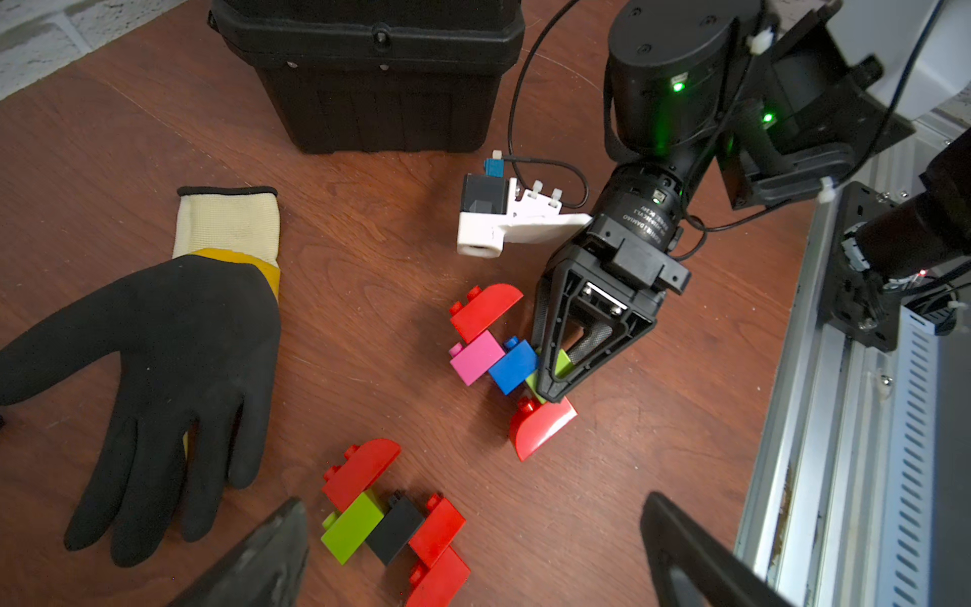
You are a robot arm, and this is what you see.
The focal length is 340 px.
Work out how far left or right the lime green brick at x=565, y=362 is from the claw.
2.2 in to the right

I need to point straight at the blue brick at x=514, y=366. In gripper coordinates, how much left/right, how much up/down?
0.9 in to the right and 1.6 in down

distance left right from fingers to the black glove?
8.2 in to the left

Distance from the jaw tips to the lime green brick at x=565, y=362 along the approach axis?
4.7 in

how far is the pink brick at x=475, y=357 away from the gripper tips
5.0 in

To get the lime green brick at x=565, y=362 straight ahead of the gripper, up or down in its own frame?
down

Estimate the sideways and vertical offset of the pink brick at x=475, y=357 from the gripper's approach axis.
0.1 in to the left and 1.4 in down

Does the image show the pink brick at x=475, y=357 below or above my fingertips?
above

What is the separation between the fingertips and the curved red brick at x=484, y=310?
5.5 in

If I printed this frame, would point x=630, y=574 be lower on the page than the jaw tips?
yes

